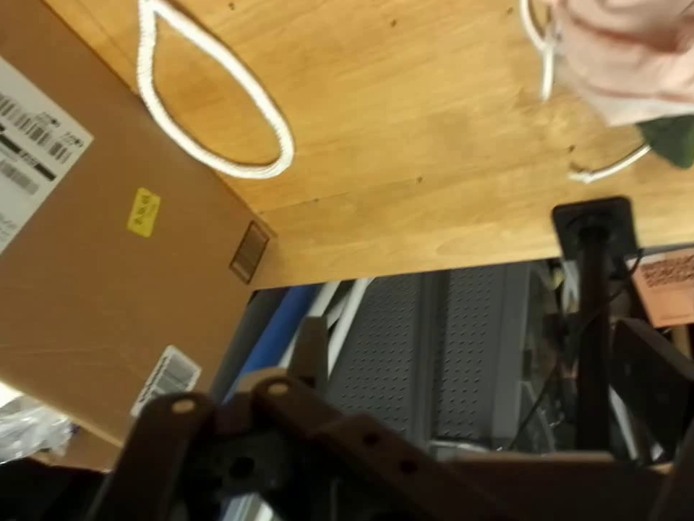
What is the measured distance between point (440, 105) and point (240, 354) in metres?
1.103

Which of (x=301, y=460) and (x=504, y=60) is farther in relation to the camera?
(x=504, y=60)

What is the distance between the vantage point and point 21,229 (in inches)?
18.03

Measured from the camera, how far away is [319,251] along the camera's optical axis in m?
0.719

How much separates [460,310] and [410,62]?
0.988 metres

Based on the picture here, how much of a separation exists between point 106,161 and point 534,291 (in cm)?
150.0

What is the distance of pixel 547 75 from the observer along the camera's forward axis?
0.429 meters

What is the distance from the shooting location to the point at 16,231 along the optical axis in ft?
1.492

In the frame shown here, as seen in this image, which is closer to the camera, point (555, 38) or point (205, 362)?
point (555, 38)

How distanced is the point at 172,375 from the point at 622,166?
1.581 ft

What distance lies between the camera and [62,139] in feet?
1.647

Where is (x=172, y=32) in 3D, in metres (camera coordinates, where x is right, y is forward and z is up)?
(-0.164, 0.510, 0.216)

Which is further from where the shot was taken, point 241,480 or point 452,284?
point 452,284

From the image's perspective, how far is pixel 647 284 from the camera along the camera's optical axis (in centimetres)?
109.6

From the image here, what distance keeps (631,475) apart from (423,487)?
39mm

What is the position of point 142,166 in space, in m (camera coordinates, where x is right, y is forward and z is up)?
(-0.214, 0.567, 0.099)

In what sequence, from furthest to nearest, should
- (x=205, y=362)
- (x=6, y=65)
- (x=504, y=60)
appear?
(x=205, y=362)
(x=6, y=65)
(x=504, y=60)

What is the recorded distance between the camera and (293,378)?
0.119 m

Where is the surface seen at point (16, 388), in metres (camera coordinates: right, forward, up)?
(-0.263, 0.434, -0.102)

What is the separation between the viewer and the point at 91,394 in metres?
0.479

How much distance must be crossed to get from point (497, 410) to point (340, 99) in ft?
2.820

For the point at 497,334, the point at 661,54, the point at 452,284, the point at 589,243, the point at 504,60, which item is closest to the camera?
the point at 661,54

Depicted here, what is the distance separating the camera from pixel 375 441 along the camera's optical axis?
0.090 m
